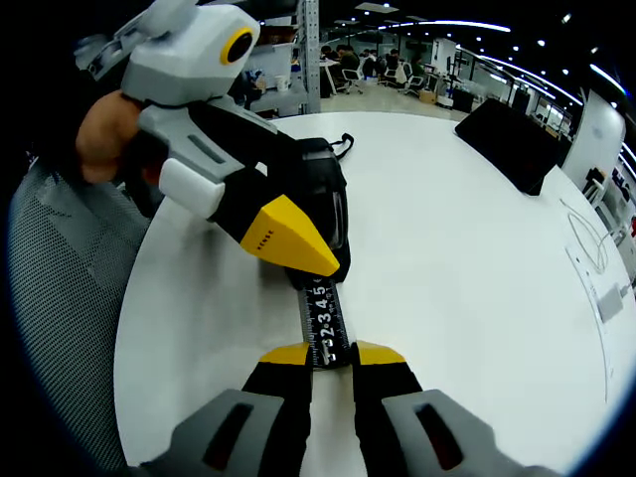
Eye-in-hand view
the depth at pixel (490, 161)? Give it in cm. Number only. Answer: 29.0
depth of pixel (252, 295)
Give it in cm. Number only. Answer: 14.8
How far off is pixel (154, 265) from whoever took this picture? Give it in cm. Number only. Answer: 16.6
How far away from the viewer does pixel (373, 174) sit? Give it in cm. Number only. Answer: 24.2
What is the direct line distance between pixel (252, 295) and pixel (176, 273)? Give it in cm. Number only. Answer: 8.7
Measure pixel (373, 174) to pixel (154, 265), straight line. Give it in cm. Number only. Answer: 27.0
